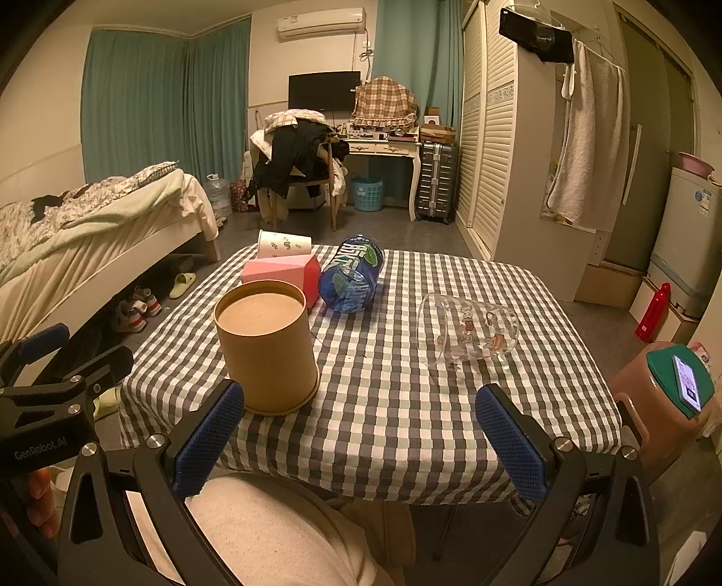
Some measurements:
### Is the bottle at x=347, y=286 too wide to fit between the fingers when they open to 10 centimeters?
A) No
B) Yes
A

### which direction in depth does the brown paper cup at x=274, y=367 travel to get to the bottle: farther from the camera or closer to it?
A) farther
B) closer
A

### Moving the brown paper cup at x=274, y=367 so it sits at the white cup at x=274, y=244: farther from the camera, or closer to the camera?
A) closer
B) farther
B

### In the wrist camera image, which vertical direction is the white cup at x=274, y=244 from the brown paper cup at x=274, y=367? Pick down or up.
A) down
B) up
B

